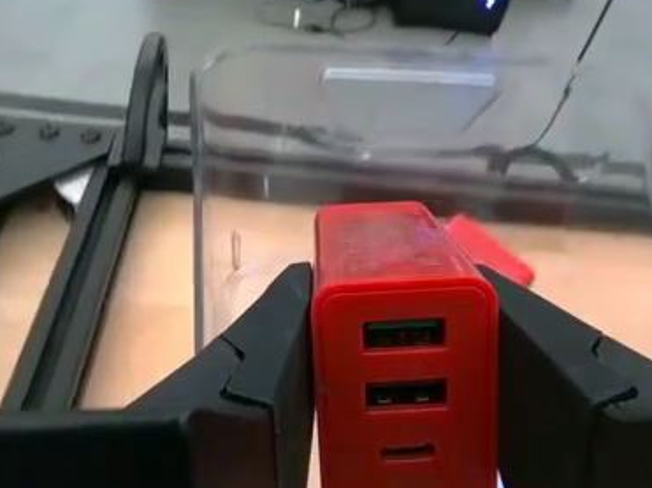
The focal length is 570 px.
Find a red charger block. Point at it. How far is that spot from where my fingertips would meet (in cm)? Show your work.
Where the fingertips would meet: pixel (388, 284), depth ≈ 11.0 cm
Red charger block: pixel (406, 301), depth ≈ 7.9 cm
Forward = object depth - fingertip depth = 7.9 - 11.0 = -3.1 cm
Right of the fingertips ≈ 0.0 cm
Down from the fingertips ≈ -0.3 cm
Straight-line distance = √(forward² + right² + down²) = √((-3.1)² + 0.0² + (-0.3)²) = 3.1 cm
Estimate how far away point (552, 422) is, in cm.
7.1
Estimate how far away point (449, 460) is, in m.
0.083
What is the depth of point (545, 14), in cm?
260.7
